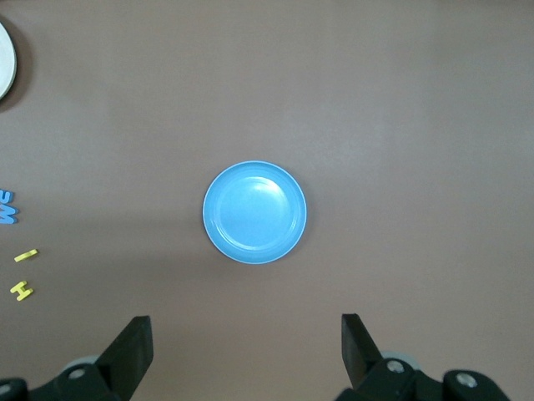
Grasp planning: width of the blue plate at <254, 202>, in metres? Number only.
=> 0.197
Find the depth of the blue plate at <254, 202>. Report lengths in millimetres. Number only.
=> 632
